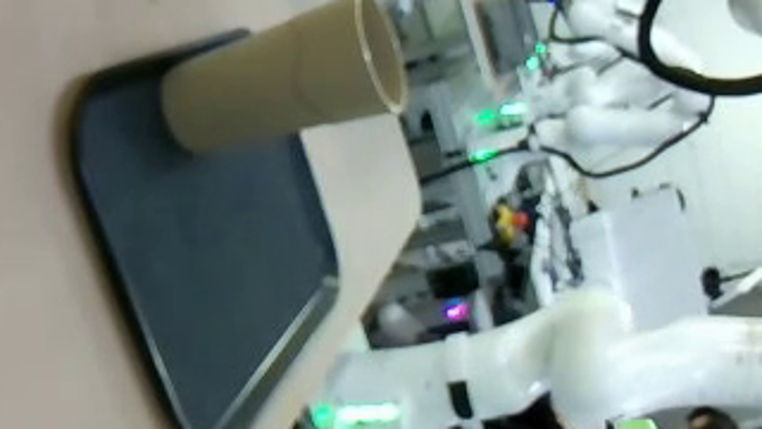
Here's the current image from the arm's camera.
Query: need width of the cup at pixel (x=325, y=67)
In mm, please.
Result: 73 mm
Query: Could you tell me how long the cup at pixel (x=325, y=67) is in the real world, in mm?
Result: 171 mm
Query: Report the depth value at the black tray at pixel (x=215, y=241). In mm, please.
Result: 636 mm
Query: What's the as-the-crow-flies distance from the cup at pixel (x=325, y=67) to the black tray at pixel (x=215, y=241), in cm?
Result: 16.5 cm
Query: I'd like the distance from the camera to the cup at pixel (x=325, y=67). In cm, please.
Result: 55.6 cm
